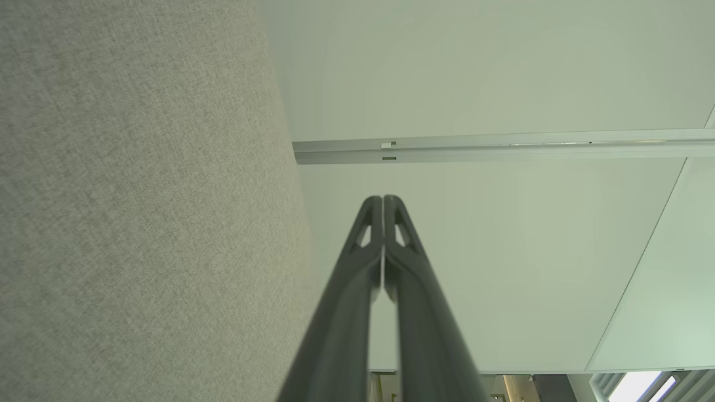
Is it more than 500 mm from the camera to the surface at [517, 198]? yes
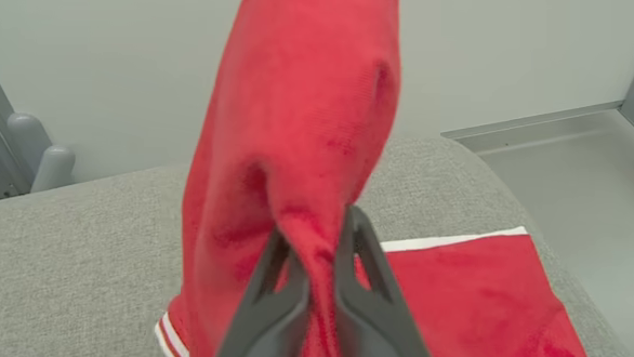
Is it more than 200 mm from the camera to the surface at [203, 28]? yes
